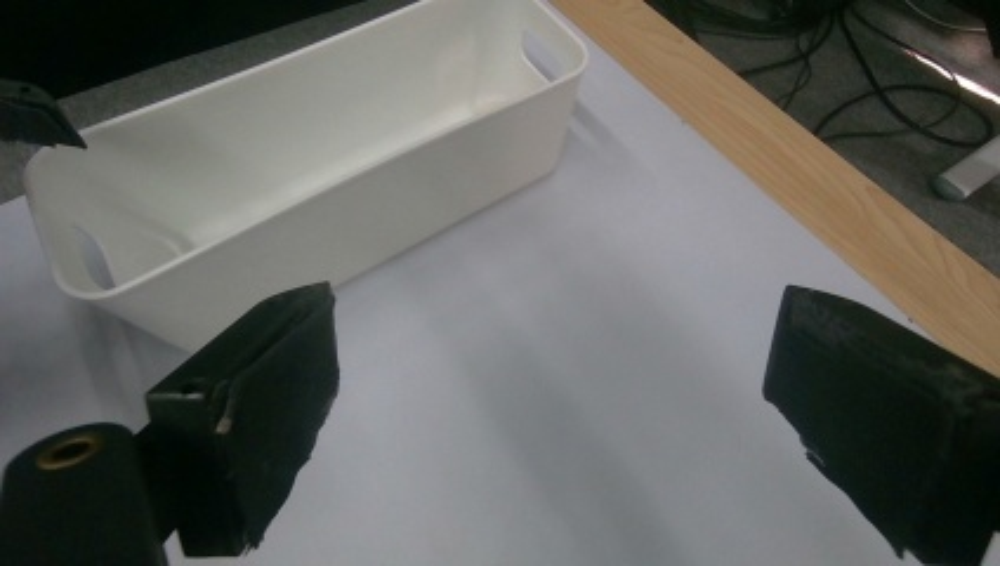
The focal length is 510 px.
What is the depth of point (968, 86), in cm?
131.4
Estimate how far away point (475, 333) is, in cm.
30.6
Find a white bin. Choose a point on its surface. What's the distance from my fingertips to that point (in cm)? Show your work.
Where the fingertips would meet: pixel (539, 312), depth ~ 11.2 cm
White bin: pixel (251, 189), depth ~ 32.7 cm
Forward = object depth - fingertip depth = 32.7 - 11.2 = 21.5 cm
Right of the fingertips ~ -16.8 cm
Down from the fingertips ~ -6.6 cm
Total distance = sqrt(forward**2 + right**2 + down**2) = sqrt(21.5**2 + (-16.8)**2 + (-6.6)**2) = 28.1 cm
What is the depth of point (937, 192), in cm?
115.4
